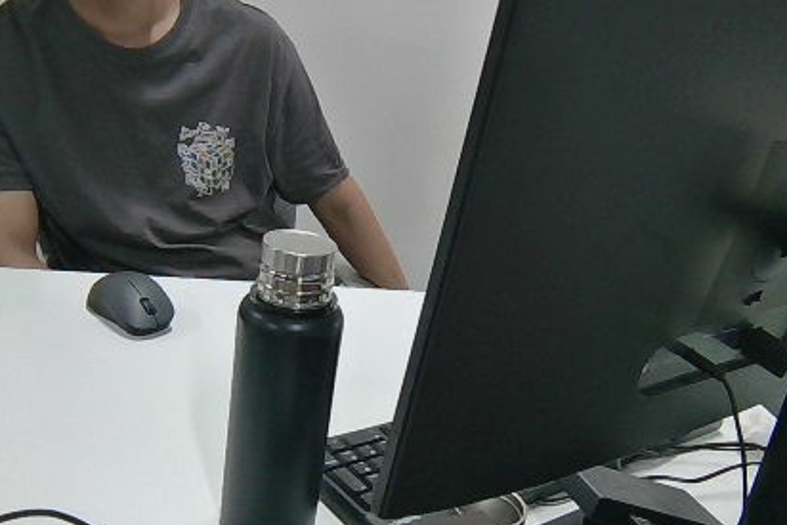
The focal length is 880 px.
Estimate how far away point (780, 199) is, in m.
0.532
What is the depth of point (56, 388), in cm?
77.7
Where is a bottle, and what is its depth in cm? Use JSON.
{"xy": [287, 336], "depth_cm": 56.4}
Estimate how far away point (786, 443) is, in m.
0.560
